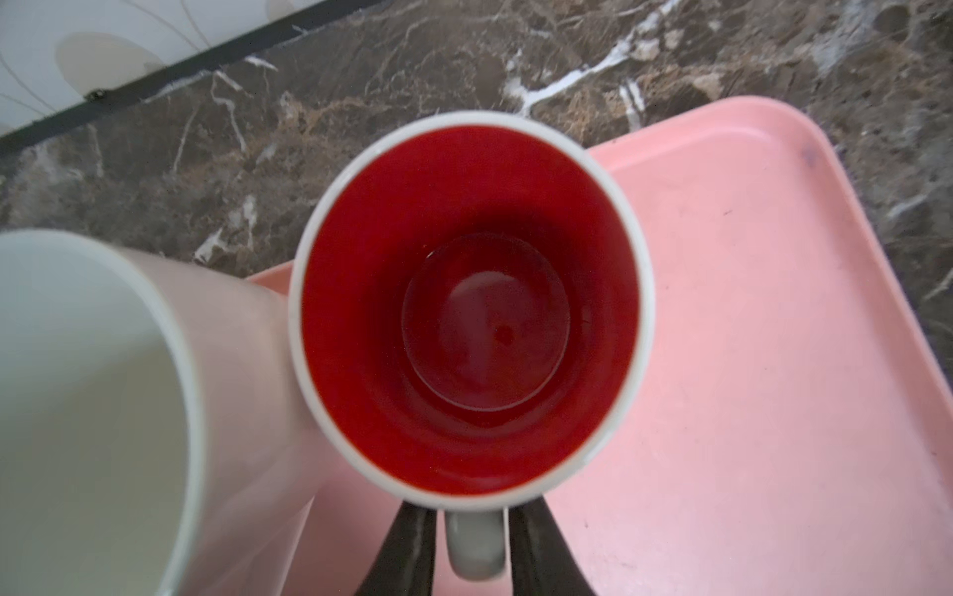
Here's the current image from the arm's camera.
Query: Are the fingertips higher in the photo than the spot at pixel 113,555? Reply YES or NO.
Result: YES
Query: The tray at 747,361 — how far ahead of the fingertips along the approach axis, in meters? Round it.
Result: 0.05m
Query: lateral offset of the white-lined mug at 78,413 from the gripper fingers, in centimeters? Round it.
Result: Left: 10cm
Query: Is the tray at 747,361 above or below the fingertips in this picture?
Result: Above
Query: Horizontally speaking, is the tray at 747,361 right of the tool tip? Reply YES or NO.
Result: YES
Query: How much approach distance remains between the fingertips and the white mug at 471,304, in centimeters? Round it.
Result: 7cm
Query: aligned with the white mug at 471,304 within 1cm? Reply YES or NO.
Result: NO
